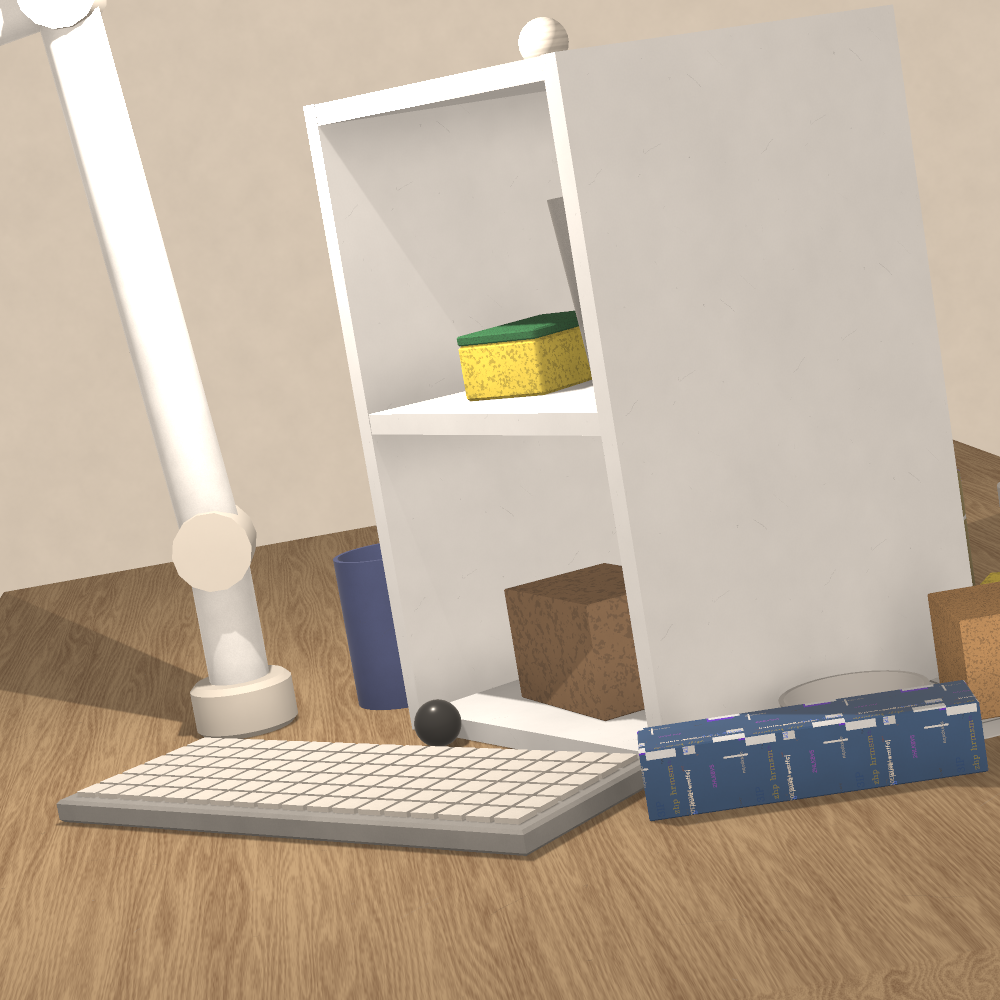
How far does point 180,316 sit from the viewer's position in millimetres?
1531

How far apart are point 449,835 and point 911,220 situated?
468 millimetres

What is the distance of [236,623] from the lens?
1549 mm

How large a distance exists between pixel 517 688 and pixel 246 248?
2472mm

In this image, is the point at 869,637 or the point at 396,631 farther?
the point at 396,631

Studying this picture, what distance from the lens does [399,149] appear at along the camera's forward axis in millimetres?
1461

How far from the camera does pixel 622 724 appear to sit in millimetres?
1367

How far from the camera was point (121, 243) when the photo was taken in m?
1.509

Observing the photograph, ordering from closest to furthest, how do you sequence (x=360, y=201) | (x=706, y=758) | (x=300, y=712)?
1. (x=706, y=758)
2. (x=360, y=201)
3. (x=300, y=712)

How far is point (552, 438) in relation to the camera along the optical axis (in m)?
1.537

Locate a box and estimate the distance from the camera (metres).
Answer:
[811, 750], 1.204 metres

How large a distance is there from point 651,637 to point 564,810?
0.117m

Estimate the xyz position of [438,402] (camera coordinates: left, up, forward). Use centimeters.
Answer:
(3.9, 6.1, 145.4)

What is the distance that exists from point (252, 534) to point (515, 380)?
25.6cm

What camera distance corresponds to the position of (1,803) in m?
1.482

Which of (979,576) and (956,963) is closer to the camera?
(956,963)

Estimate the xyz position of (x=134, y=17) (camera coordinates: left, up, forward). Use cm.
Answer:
(60.1, 79.3, 381.3)

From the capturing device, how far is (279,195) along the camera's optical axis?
3.862m
